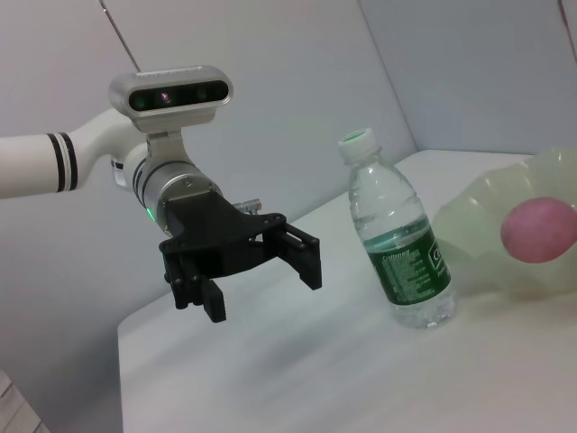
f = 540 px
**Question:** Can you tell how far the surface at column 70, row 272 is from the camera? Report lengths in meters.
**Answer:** 0.84 m

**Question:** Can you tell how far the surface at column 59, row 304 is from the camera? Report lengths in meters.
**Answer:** 0.84 m

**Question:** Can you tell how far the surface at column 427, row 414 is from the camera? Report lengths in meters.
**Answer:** 0.38 m

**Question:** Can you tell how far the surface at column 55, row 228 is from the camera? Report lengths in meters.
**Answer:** 0.82 m

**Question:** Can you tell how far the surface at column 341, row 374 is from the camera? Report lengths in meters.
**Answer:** 0.47 m

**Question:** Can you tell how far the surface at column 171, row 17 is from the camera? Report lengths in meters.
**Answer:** 0.82 m

